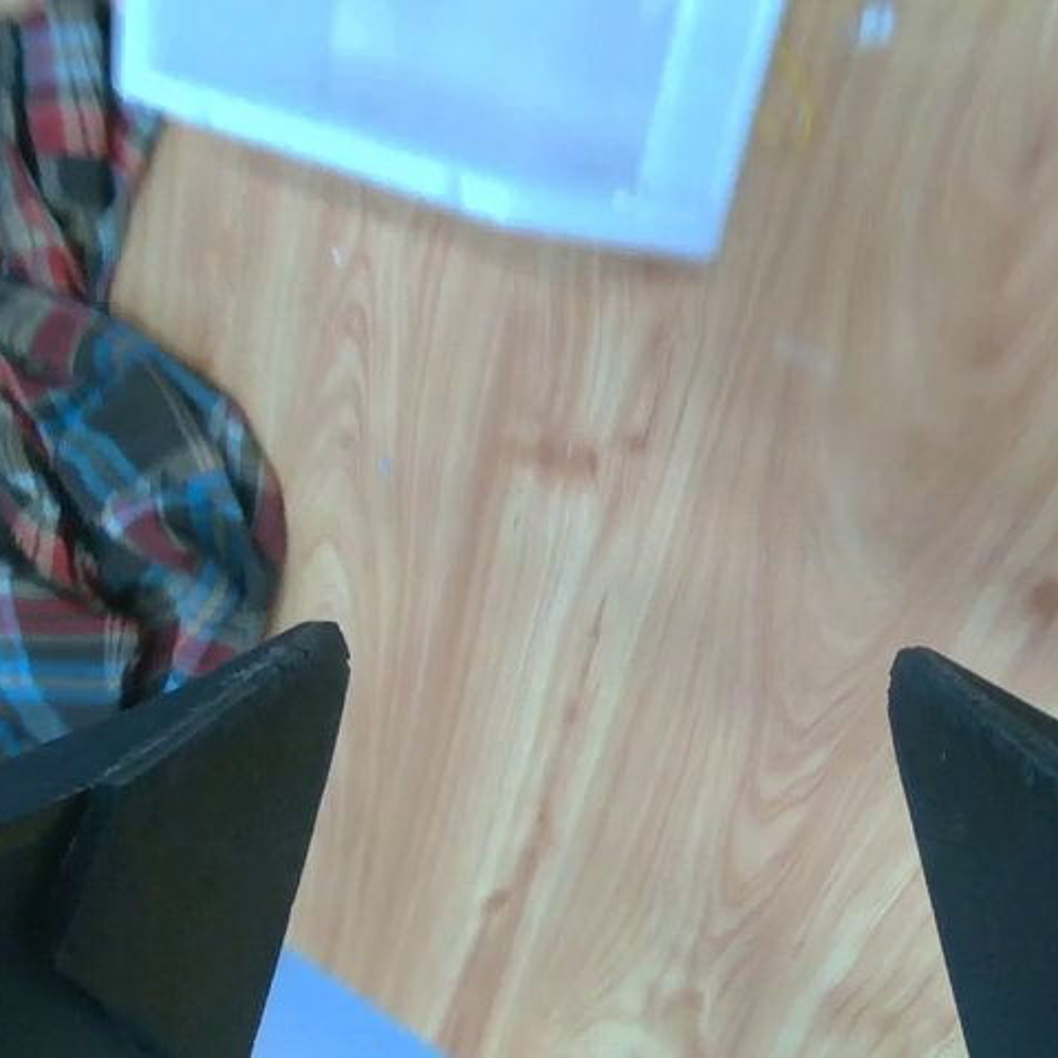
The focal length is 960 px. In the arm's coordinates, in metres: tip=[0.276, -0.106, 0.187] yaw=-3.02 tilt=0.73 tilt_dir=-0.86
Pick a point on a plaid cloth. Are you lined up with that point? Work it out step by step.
Plaid cloth: pixel (1, 560)
Going straight down, the gripper lands at: (870, 462)
Error right in the image ~ -0.372 m
Error up in the image ~ -0.076 m
Image right, in the arm's axes = (cos(yaw), sin(yaw)) = (cos(-3.02), sin(-3.02)) = (-0.993, -0.121)
Image up, in the arm's axes = (-sin(yaw), cos(yaw)) = (0.121, -0.993)
Move = error right * image right + error up * image up = -0.372 * (-0.993, -0.121) + (-0.076) * (0.121, -0.993) = (0.360, 0.120) m
Goal = tip + move = (0.276, -0.106) + (0.360, 0.120) = (0.636, 0.014) m
Length of the move = sqrt(0.360**2 + 0.120**2) = 0.379 m
Lined up (within 0.02 m)? 0.379 >= 0.02, so no
